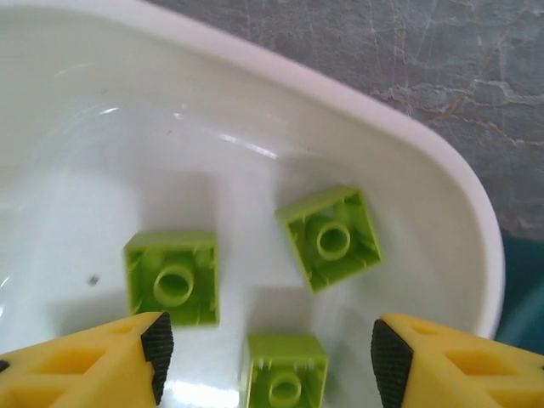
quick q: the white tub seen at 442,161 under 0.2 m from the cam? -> yes
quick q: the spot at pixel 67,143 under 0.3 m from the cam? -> yes
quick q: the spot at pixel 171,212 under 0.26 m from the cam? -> yes
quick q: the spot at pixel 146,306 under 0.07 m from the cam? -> no
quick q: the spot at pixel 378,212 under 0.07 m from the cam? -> no
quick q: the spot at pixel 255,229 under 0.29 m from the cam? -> yes
